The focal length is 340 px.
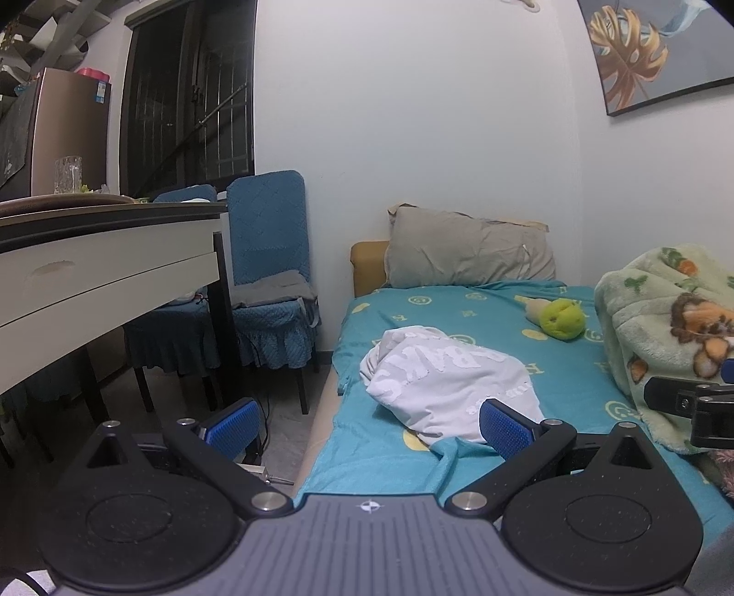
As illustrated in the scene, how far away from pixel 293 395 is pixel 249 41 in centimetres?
178.4

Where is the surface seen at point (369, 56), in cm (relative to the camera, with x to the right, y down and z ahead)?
(-1.0, -121.9, 123.9)

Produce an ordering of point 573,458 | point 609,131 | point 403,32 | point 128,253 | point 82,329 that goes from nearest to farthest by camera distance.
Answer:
point 573,458, point 82,329, point 128,253, point 609,131, point 403,32

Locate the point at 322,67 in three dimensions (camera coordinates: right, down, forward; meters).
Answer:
(-0.229, -1.176, 1.265)

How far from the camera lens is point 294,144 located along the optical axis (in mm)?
1381

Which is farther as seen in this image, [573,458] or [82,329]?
[82,329]

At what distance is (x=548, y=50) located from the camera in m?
1.142

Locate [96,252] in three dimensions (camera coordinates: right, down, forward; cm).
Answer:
(-43.4, -10.5, 40.1)

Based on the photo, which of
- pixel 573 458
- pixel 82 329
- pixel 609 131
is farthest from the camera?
pixel 609 131

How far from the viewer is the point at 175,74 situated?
1.387 metres

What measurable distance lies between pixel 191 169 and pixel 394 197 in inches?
43.78

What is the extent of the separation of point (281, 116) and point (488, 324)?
1290 millimetres

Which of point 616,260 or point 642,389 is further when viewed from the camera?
point 616,260

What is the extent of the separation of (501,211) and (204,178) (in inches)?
58.85

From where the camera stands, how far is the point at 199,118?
57.76 inches

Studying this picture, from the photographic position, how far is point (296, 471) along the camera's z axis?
0.937 metres

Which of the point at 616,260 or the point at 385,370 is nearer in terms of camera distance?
the point at 385,370

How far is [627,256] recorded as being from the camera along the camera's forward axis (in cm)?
108.5

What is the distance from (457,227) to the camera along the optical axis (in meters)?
1.288

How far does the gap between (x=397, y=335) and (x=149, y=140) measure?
1980 millimetres

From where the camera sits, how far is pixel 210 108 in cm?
144.4

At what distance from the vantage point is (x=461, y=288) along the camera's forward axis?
4.095 feet

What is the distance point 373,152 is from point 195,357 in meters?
1.122
